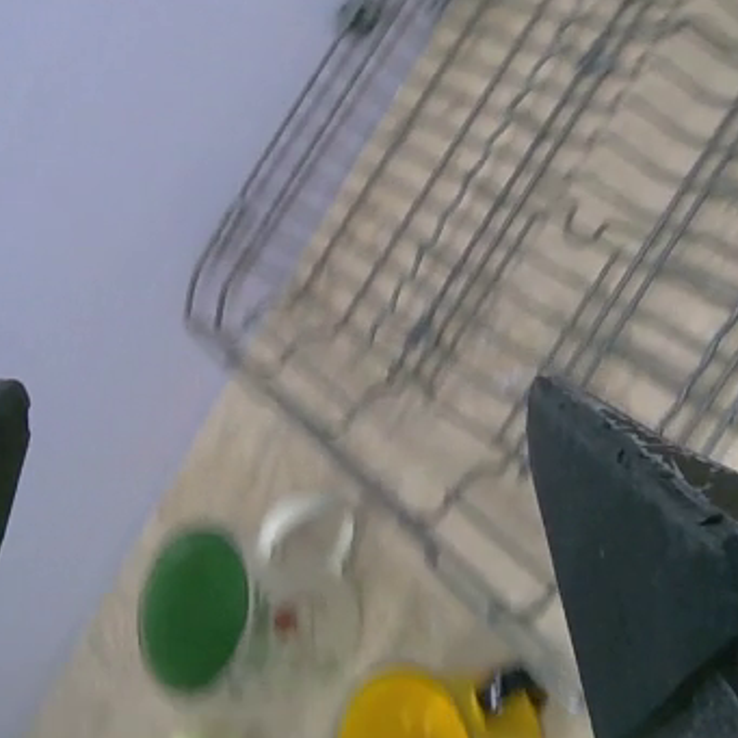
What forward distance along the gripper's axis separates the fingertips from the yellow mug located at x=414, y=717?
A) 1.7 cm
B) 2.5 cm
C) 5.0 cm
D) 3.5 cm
D)
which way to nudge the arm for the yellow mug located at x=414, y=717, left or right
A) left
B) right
B)
